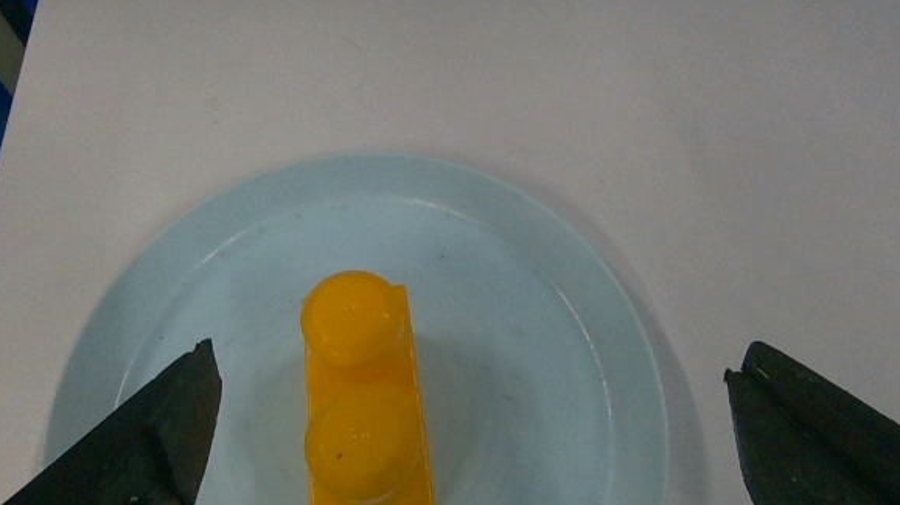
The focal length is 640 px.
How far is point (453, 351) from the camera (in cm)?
20.9
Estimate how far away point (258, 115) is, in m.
0.28
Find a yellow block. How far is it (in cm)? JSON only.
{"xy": [361, 410], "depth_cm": 14.4}
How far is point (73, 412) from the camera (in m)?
0.19
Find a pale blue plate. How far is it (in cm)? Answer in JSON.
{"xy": [543, 300], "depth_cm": 21.7}
